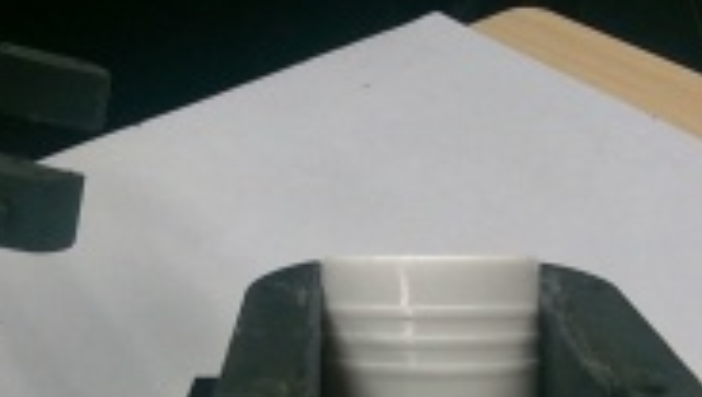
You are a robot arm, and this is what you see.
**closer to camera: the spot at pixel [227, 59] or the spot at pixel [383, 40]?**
the spot at pixel [383, 40]

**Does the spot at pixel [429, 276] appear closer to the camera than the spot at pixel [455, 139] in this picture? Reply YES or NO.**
YES

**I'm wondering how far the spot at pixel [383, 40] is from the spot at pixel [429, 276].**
approx. 53.1 cm

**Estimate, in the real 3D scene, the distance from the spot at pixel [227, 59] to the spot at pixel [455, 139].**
approx. 74.8 cm

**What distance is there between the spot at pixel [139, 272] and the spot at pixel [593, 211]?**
approx. 23.2 cm

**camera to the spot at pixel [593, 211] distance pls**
approx. 42.6 cm

